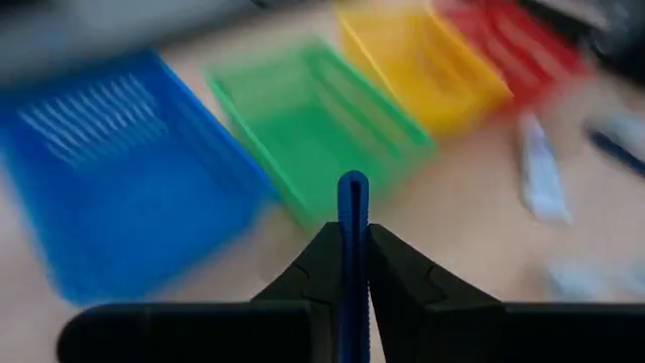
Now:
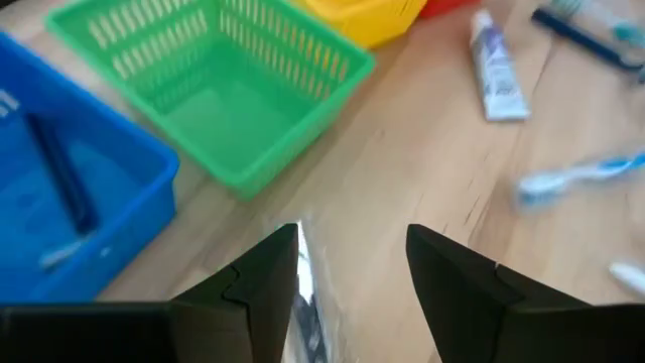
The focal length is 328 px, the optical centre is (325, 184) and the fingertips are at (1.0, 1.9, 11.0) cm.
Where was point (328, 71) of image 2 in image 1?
[396, 144]
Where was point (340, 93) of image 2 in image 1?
[401, 161]
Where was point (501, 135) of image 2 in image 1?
[541, 230]
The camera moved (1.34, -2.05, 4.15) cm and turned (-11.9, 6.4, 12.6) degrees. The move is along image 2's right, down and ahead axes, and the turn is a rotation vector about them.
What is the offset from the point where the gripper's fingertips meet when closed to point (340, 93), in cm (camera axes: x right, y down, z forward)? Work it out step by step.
Same point in image 1: (401, 161)
Lens distortion: small, but the parallax is too slight for a reliable depth
Depth by eye ≈ 17.4 cm
Right of the camera = (x − centre x) × depth ÷ focal length = (340 − 325) × 17.4 ÷ 328 = 0.8 cm
Down from the camera = (y − centre y) × depth ÷ focal length = (93 − 184) × 17.4 ÷ 328 = -4.8 cm
Offset = (right, down, depth) − fingertips = (0.8, -4.8, 17.4) − (1.0, 1.9, 11.0) = (-0.2, -6.7, 6.4) cm
Would closing now pinch that exact spot? no
